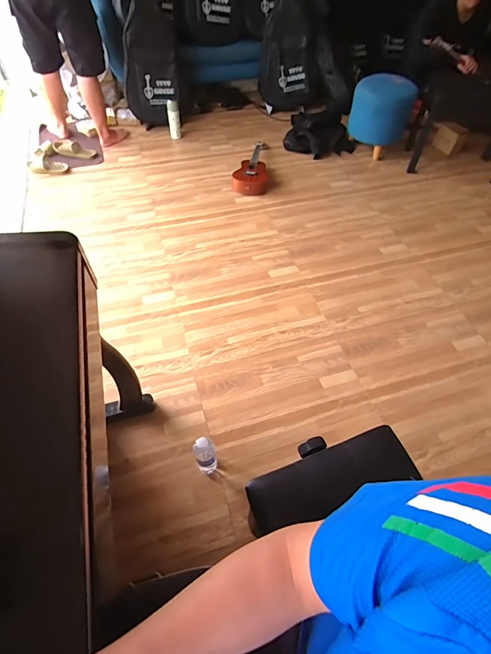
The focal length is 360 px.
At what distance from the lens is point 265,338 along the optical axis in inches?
58.75

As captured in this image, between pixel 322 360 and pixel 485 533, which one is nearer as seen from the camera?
pixel 485 533

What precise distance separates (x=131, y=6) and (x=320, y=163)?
58.05 inches

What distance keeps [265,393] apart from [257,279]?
1.870ft

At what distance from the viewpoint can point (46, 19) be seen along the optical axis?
192.1 centimetres

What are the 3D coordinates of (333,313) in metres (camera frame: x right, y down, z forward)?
(0.386, -0.058, 1.564)

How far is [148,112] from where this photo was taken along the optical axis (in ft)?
7.725

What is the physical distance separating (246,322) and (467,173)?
1.676 metres

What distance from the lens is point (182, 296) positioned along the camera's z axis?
5.314 feet

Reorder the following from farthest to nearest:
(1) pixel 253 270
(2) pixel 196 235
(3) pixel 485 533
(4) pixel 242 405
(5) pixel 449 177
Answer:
1. (5) pixel 449 177
2. (2) pixel 196 235
3. (1) pixel 253 270
4. (4) pixel 242 405
5. (3) pixel 485 533

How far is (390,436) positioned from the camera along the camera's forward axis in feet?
2.494

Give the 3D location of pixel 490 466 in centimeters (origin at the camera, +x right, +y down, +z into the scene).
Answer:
(81.4, 46.6, 118.7)

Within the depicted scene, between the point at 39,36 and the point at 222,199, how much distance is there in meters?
1.371

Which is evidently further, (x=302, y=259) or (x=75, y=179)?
(x=75, y=179)

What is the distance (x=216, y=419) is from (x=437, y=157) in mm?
2066

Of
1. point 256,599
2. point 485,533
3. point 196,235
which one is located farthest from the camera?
point 196,235

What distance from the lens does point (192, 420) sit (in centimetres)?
127.3

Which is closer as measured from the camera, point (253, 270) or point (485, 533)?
point (485, 533)

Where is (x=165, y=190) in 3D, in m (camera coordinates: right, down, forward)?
(-0.464, -0.794, 2.081)

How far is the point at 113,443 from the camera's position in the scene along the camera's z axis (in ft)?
3.946

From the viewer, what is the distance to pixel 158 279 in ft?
5.495

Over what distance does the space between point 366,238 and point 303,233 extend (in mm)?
324

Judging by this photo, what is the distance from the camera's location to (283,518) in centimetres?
69.5
